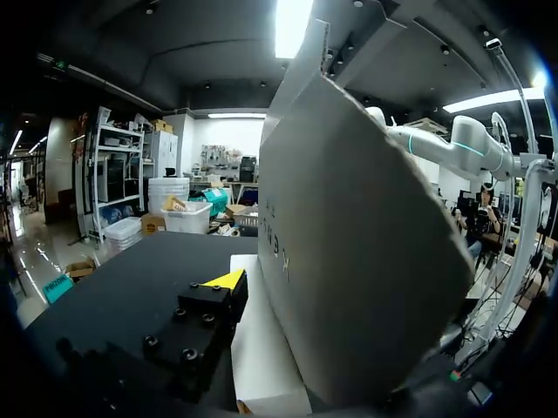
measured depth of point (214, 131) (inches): 183.6
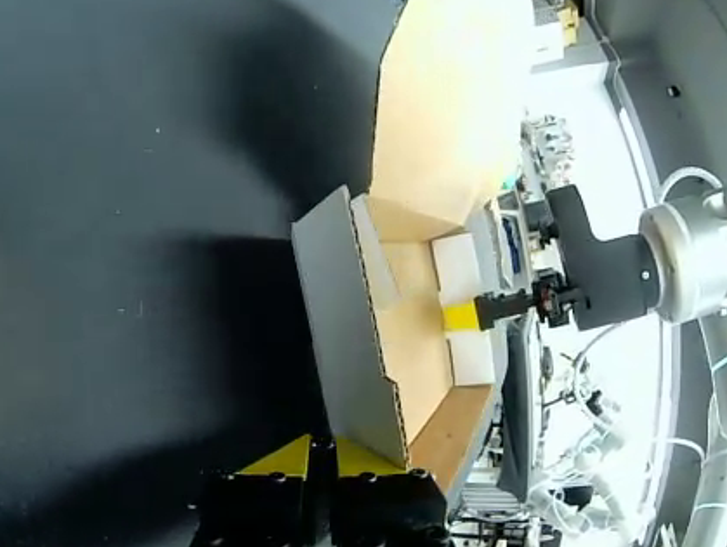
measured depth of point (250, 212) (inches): 5.4
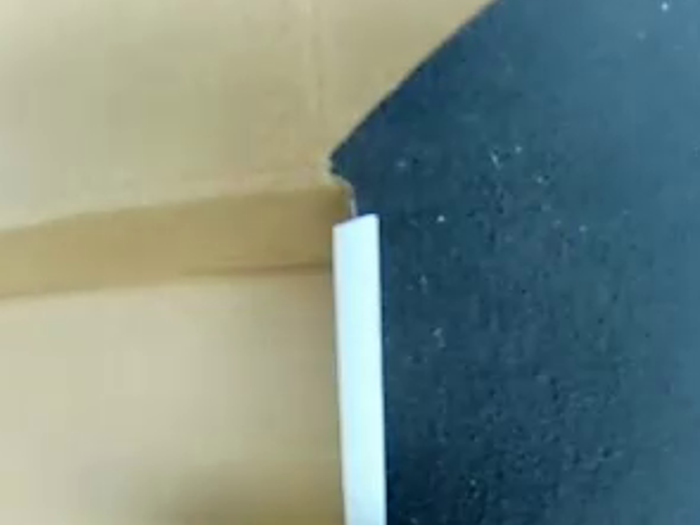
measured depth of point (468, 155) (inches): 4.3
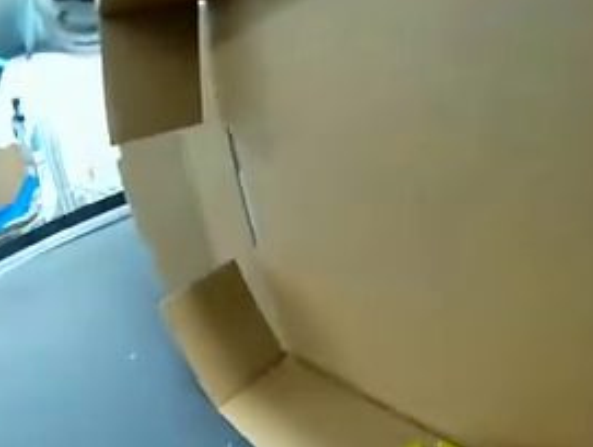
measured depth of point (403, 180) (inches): 3.8
